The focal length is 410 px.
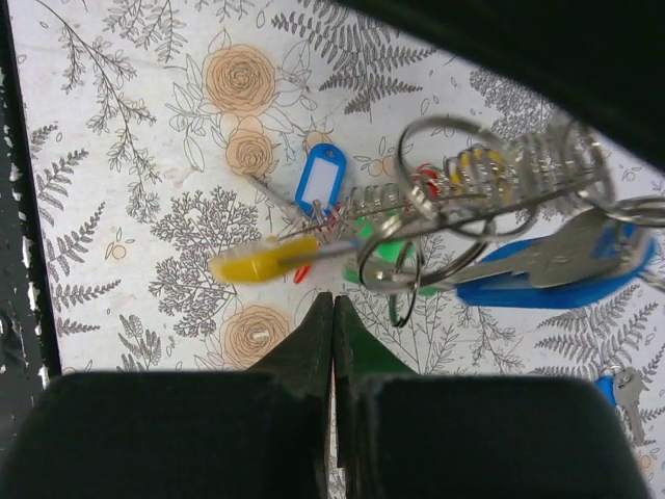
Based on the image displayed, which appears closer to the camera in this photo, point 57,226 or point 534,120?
point 57,226

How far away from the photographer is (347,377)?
0.250 ft

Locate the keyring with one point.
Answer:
[489, 224]

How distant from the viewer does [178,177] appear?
22.4 cm

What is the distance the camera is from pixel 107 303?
0.730 ft

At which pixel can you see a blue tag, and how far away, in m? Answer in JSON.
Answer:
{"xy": [319, 177], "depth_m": 0.227}

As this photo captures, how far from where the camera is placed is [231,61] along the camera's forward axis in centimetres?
22.4

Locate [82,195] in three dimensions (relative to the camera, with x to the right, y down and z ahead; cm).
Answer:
(-13.7, -3.1, 21.8)

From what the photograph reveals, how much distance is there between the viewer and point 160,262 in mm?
225

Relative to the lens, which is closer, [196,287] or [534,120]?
[196,287]

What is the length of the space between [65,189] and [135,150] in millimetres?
42

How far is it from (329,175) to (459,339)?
0.128m

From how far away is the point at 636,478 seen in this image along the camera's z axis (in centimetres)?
2.9

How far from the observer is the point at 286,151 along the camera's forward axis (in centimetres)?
23.1

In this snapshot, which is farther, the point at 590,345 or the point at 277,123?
the point at 590,345

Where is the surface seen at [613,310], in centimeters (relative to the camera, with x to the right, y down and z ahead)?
(18.4, 3.7, 26.7)

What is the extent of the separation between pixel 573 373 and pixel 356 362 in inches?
9.55

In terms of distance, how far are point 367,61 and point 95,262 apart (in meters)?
0.190

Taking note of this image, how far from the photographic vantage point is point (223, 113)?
225 millimetres
